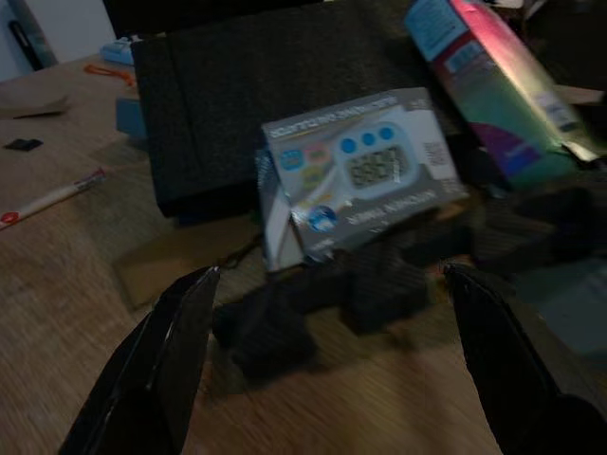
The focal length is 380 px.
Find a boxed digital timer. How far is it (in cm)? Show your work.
Pixel: (363, 163)
Opposite edges: (341, 104), (386, 226)
Size in the image = √((386 - 341)² + (226 - 104)²) = 130 px
True size ≈ 5.5 cm
Depth = focal length × true size / size in the image = 380 × 5.5 / 130 = 16.1 cm
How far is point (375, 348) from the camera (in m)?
0.15
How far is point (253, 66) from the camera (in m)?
0.21
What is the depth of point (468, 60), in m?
0.18
